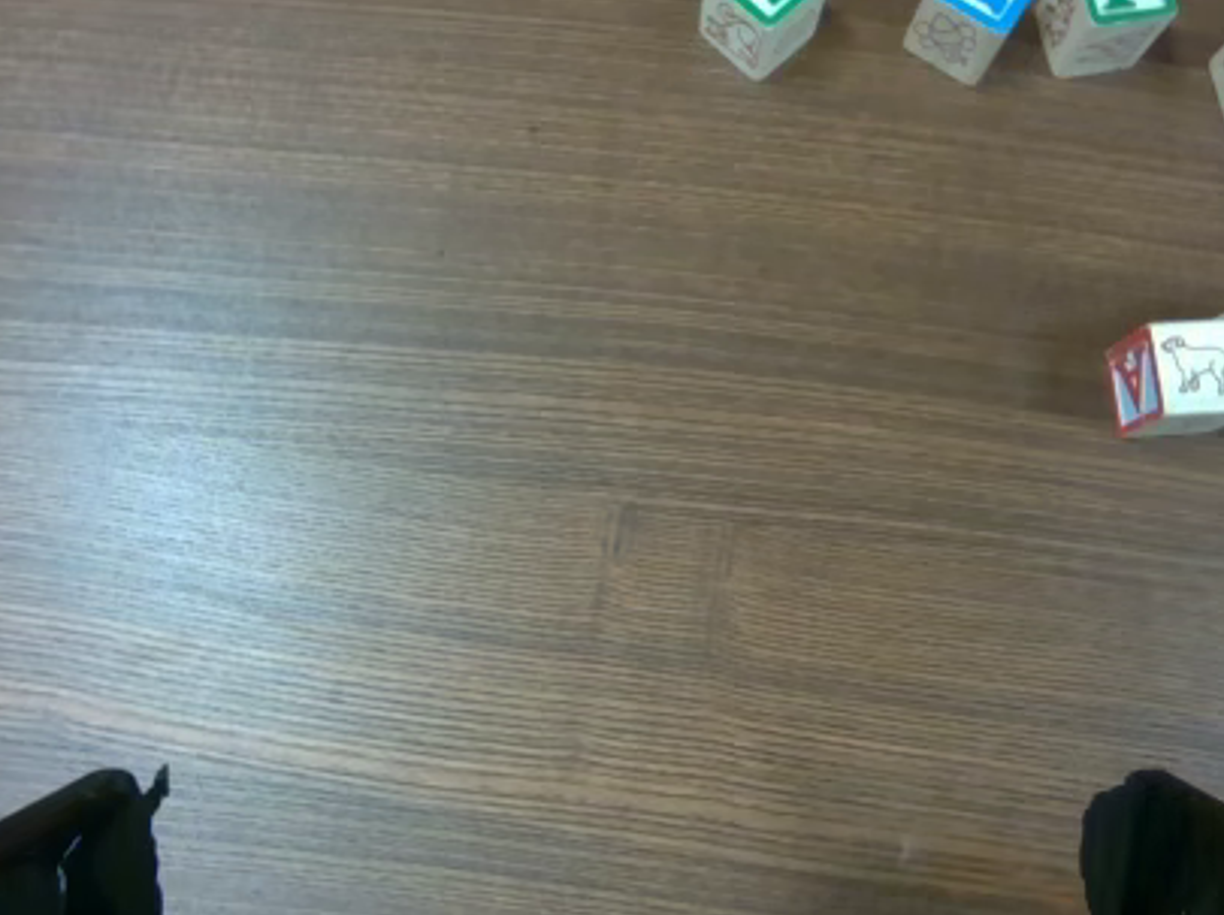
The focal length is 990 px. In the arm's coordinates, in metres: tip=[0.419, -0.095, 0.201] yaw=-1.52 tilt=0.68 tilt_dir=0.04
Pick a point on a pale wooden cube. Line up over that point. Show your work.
Pale wooden cube: at (1186, 388)
Where the gripper would land: (634, 738)
Gap right in the image ≈ 0.162 m
Gap up in the image ≈ 0.102 m
Image right, in the arm's axes = (cos(yaw), sin(yaw)) = (cos(-1.52), sin(-1.52)) = (0.051, -0.999)
Image up, in the arm's axes = (-sin(yaw), cos(yaw)) = (0.999, 0.051)
Move = gap right · image right + gap up · image up = 0.162 · (0.051, -0.999) + 0.102 · (0.999, 0.051) = (0.110, -0.157) m
New position = tip + move = (0.419, -0.095) + (0.110, -0.157) = (0.529, -0.252) m
Distance to move = √(0.110² + (-0.157)²) = 0.192 m
Lined up to begin with (within 0.02 m)? 0.192 ≥ 0.02, so no
